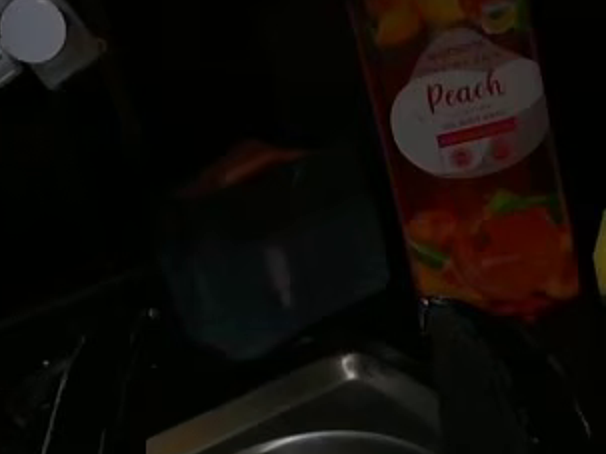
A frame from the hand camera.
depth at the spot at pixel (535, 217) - 45.9 cm
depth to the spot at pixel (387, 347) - 50.4 cm
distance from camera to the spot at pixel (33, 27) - 34.4 cm
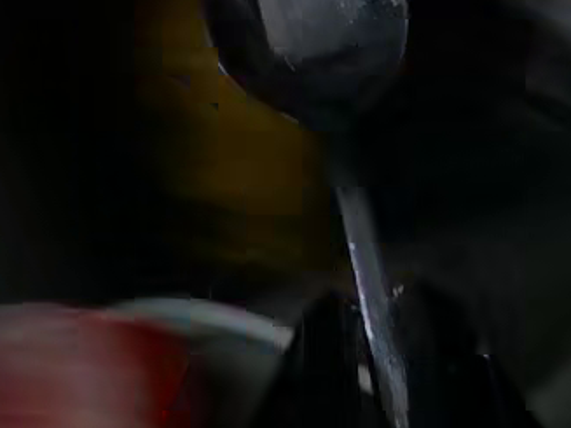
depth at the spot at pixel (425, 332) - 8.7 cm
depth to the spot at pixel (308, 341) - 8.9 cm
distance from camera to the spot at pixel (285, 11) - 11.9 cm
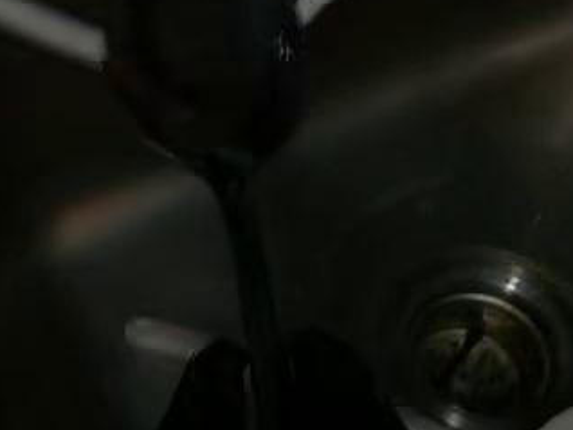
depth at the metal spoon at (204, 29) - 12.2 cm
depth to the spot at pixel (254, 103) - 12.4 cm
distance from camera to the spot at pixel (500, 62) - 47.7 cm
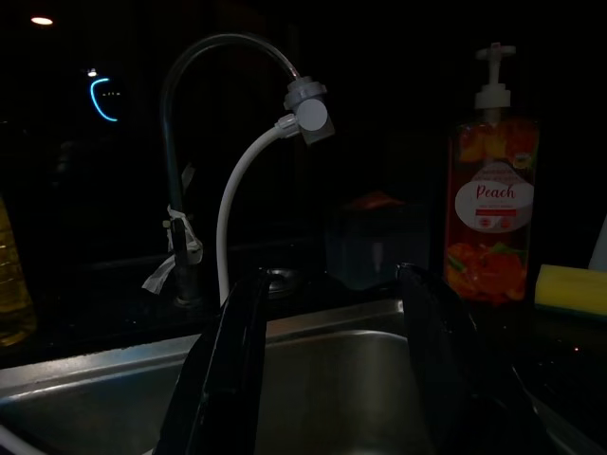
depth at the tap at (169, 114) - 42.8 cm
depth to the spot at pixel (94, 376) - 41.3 cm
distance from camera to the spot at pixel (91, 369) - 41.6 cm
